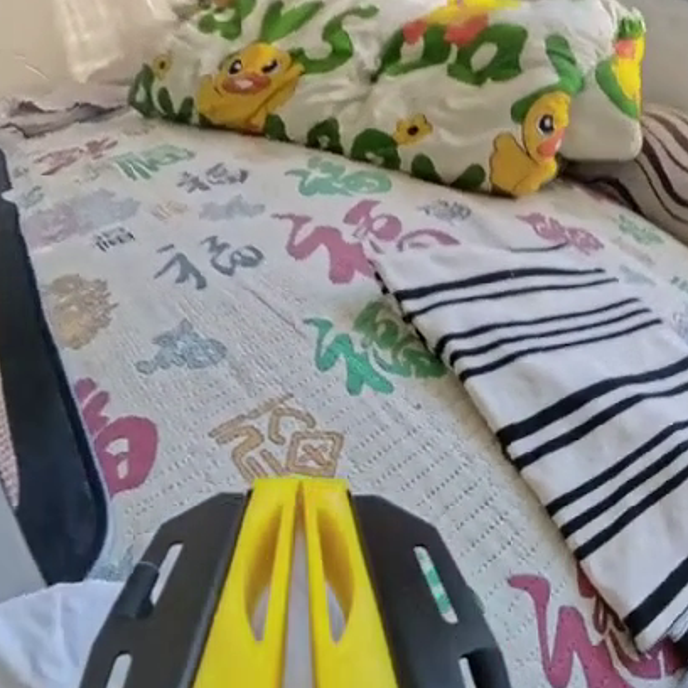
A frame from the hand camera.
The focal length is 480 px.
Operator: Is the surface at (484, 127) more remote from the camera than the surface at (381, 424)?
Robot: yep
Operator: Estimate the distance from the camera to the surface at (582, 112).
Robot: around 824mm
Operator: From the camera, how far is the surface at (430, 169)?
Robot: around 821mm
